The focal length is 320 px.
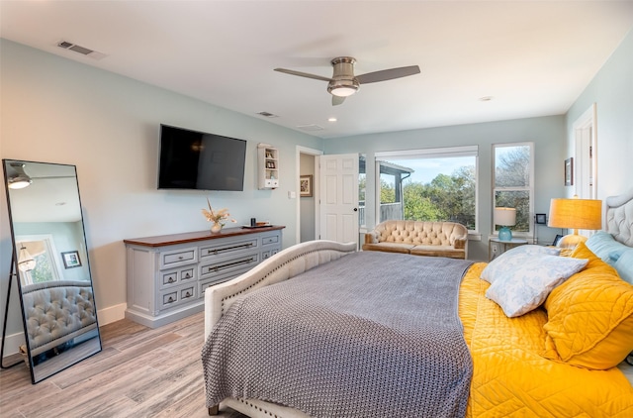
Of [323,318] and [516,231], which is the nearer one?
[323,318]

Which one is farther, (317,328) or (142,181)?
(142,181)

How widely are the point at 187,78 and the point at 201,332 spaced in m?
2.54

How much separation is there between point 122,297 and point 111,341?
60 cm

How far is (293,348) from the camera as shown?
1462mm

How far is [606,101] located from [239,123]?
4.13 metres

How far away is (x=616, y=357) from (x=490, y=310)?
511 millimetres

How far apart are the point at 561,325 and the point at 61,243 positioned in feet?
11.0

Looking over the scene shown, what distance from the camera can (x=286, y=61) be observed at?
286cm

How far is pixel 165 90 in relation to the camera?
367cm

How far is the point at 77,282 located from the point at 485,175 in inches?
219

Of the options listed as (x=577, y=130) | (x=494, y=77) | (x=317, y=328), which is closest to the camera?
(x=317, y=328)

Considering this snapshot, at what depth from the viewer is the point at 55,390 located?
2.09m

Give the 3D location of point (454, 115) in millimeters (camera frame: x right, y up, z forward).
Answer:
(2046, 1386, 4730)

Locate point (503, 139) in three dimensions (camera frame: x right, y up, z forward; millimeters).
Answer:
(2981, 1109, 5074)

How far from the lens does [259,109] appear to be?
445cm

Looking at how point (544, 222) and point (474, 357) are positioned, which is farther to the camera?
point (544, 222)

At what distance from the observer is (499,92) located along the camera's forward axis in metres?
3.70

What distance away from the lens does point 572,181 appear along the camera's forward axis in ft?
13.7

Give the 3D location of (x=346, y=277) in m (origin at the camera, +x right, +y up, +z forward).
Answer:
(0.21, -0.47, 2.18)

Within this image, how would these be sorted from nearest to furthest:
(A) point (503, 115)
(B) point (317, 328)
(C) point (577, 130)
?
(B) point (317, 328), (C) point (577, 130), (A) point (503, 115)

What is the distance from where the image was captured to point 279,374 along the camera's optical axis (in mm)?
1478

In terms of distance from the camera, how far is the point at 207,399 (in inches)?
67.1
